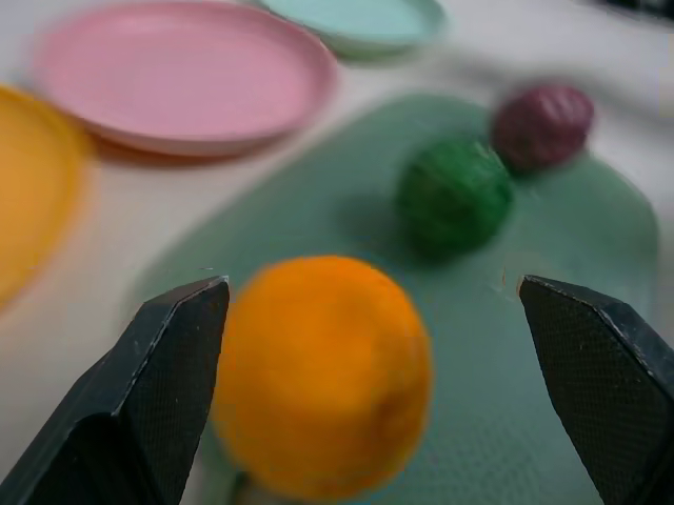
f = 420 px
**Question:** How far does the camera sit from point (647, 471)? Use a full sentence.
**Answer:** The picture puts point (647, 471) at a depth of 6.1 centimeters.

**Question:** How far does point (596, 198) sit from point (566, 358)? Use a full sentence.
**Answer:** Point (566, 358) and point (596, 198) sit about 23.3 centimeters from each other.

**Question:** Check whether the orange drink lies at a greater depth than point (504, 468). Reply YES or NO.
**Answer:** I can't answer that: there isn't an orange drink in the photo.

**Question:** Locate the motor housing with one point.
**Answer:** I don't see any motor housing in this image.

